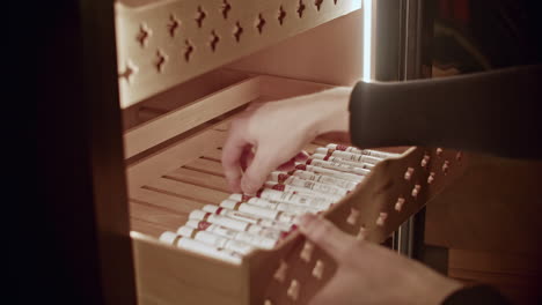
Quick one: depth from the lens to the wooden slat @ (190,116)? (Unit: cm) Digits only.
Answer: 174.7
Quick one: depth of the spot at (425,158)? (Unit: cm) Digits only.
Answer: 162.9
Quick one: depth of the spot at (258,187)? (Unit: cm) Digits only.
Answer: 154.9
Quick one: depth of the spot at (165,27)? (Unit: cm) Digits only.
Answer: 129.8
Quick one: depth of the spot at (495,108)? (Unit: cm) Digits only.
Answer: 141.2
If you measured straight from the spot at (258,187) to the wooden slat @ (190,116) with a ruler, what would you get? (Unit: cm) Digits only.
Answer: 24.6
